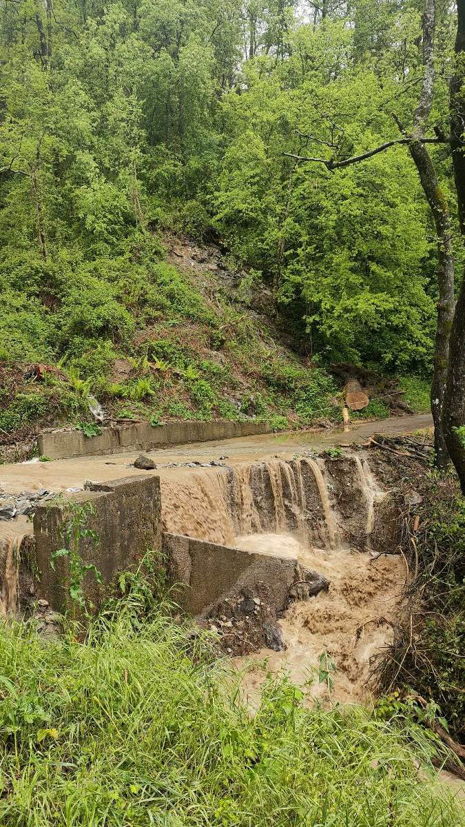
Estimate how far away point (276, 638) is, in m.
6.598
